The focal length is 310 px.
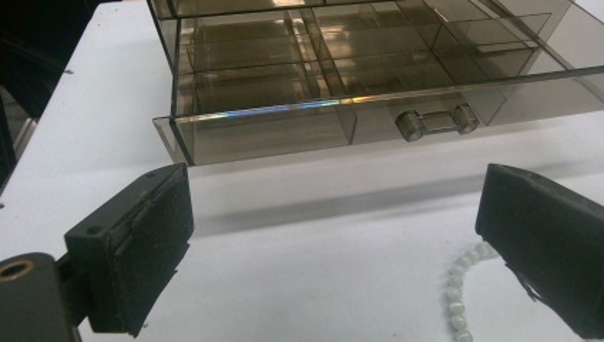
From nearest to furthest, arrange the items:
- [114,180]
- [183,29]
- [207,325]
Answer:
1. [207,325]
2. [183,29]
3. [114,180]

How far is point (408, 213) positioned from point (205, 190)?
4.15 inches

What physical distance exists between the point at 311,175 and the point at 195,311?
0.282ft

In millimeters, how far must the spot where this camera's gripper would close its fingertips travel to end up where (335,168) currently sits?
63

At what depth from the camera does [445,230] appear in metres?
0.150

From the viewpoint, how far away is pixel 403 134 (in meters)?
0.130

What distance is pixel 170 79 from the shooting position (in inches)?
9.07

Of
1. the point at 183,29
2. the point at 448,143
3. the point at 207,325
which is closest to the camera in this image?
the point at 207,325

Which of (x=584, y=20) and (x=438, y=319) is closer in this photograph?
(x=438, y=319)

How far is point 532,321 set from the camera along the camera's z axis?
4.89 inches

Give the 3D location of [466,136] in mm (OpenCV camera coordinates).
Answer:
(104, -22, 193)

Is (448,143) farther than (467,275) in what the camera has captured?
Yes

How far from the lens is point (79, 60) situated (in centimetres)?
24.3

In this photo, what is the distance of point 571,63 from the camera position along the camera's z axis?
175 mm

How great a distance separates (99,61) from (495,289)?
30.1 centimetres

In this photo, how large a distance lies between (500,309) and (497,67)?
142 mm

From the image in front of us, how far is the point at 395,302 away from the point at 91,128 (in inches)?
7.92

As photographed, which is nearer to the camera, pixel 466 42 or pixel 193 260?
pixel 193 260

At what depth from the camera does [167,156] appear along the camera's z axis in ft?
0.593

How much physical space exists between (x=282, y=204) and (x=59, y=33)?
1.304 metres

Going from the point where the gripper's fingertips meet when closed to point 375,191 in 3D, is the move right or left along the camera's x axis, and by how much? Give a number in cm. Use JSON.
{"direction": "right", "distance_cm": 2.9}

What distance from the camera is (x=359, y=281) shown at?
134 mm

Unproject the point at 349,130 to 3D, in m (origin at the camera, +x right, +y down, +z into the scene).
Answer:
(0.021, -0.017, 0.133)

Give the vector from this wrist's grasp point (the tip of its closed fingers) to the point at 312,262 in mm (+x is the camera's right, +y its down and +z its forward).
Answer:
(-5, 35, 26)

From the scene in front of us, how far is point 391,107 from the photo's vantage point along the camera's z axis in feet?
0.414

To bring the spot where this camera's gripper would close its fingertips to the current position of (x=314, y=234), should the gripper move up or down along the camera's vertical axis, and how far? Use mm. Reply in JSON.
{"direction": "down", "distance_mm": 24}

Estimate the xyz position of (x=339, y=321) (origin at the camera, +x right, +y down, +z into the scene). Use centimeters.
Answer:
(1.6, 6.1, 12.3)
